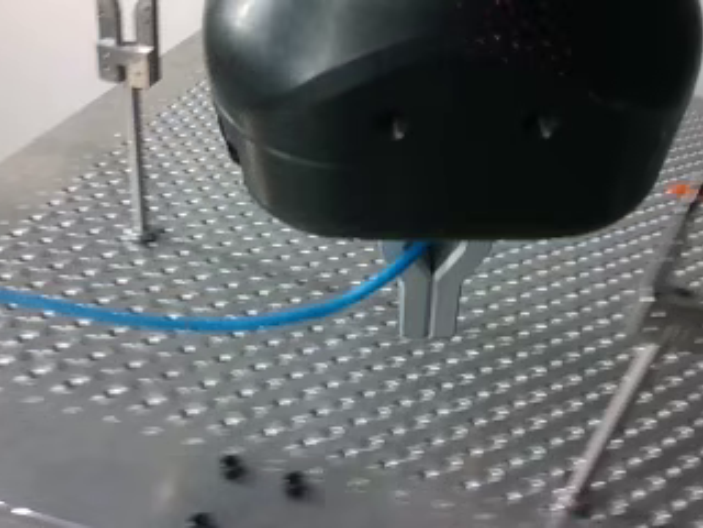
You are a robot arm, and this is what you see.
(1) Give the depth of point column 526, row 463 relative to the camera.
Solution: It's 13 in away.
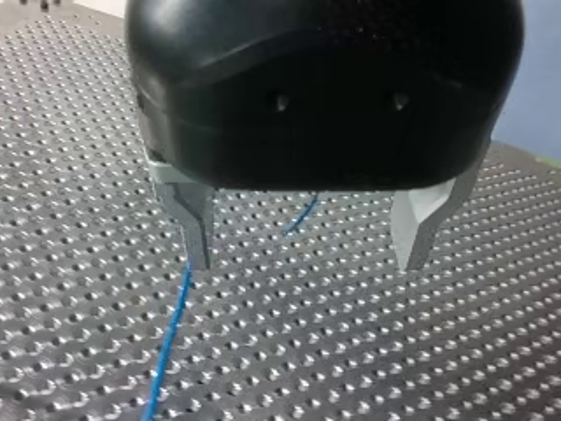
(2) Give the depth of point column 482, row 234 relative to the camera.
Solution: It's 21 in away.
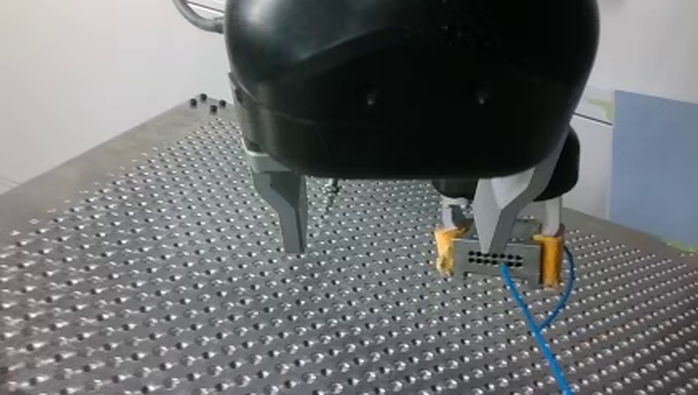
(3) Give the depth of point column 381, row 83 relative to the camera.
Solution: It's 3 in away.
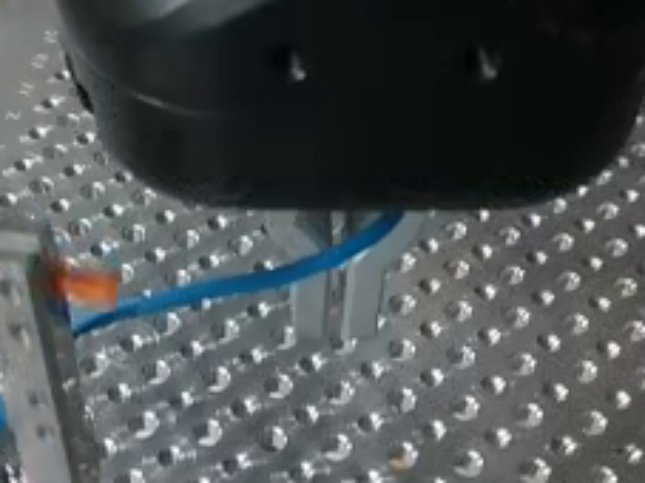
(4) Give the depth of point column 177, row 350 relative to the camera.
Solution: It's 11 in away.
